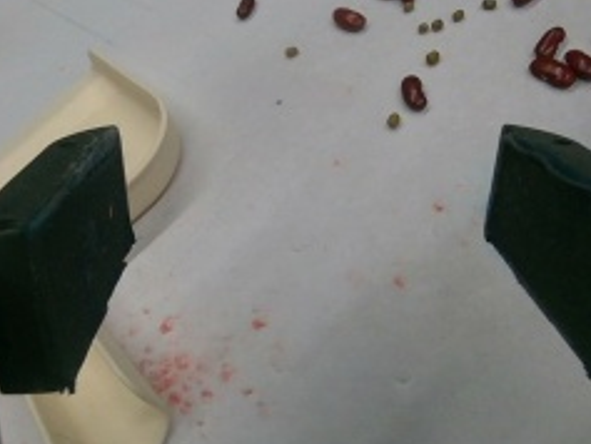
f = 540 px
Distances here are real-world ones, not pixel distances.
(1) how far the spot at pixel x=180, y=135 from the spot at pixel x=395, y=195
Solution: About 9.8 cm.
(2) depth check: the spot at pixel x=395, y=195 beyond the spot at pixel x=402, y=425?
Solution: Yes.
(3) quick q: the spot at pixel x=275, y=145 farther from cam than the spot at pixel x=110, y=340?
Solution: Yes.
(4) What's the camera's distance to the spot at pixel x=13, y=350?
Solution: Close to 7.8 cm.
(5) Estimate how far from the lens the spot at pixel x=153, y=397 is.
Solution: It's roughly 15.9 cm from the lens.
